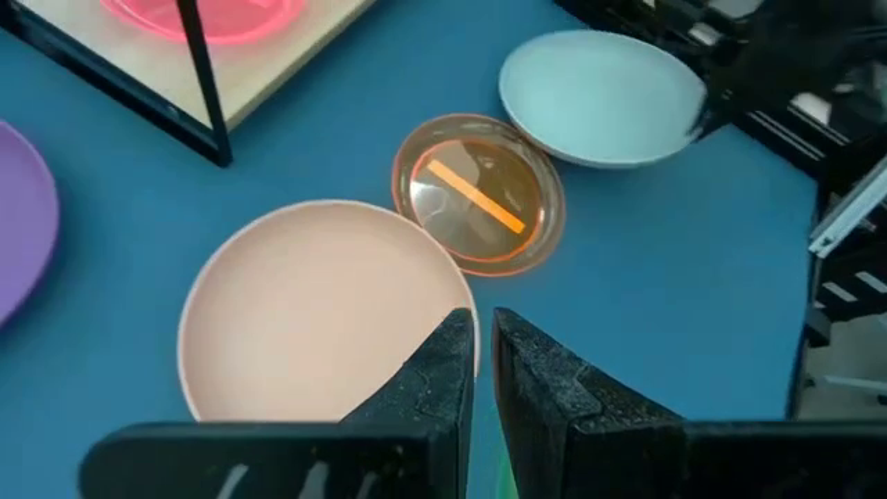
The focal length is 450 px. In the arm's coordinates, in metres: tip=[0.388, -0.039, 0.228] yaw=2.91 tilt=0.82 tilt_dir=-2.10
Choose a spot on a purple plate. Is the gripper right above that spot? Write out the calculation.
Purple plate: at (29, 198)
Where the gripper would land: (365, 413)
Offset right in the picture ≈ -0.229 m
Offset up in the picture ≈ 0.125 m
Picture right, in the arm's axes = (cos(yaw), sin(yaw)) = (cos(2.91), sin(2.91)) = (-0.973, 0.230)
Picture up, in the arm's axes = (-sin(yaw), cos(yaw)) = (-0.230, -0.973)
Move = offset right · picture right + offset up · picture up = -0.229 · (-0.973, 0.230) + 0.125 · (-0.230, -0.973) = (0.194, -0.174) m
New position = tip + move = (0.388, -0.039) + (0.194, -0.174) = (0.582, -0.213) m
Distance to move = √(0.194² + (-0.174)²) = 0.261 m
Lined up (within 0.02 m)? 0.261 ≥ 0.02, so no
